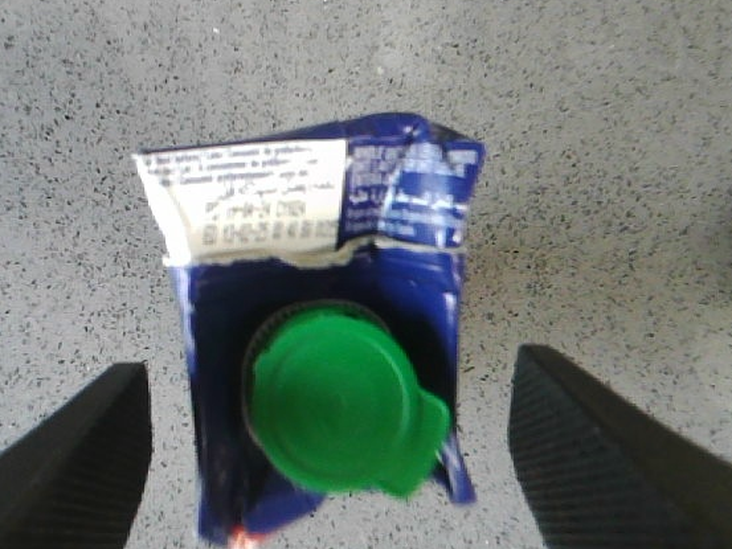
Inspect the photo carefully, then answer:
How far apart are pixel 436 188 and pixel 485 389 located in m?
0.231

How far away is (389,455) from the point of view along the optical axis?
0.388 feet

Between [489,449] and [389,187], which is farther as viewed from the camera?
[489,449]

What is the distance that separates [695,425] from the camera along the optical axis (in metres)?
0.345

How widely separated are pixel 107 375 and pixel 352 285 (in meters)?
0.051

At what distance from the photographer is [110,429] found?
0.092 meters

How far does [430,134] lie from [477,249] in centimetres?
22.6

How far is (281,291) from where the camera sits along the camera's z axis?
12.9 centimetres

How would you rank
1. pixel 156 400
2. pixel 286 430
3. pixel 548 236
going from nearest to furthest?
pixel 286 430 → pixel 156 400 → pixel 548 236

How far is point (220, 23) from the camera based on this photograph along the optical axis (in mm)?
340

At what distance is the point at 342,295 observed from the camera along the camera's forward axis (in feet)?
0.435

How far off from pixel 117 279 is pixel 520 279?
0.674ft

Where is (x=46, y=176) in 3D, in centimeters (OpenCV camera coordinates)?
(-15.9, -4.9, 31.9)

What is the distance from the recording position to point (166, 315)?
319mm

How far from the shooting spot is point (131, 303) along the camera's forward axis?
318 millimetres

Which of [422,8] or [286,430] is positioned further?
[422,8]

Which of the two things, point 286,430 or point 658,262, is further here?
point 658,262

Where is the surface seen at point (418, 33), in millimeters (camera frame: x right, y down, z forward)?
(29, -134, 354)

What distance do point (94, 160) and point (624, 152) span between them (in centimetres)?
28.3

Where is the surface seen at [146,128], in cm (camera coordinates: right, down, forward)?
(-11.3, -7.5, 32.8)

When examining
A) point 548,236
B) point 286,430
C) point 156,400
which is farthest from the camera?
point 548,236

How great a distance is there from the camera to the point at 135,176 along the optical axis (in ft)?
1.069
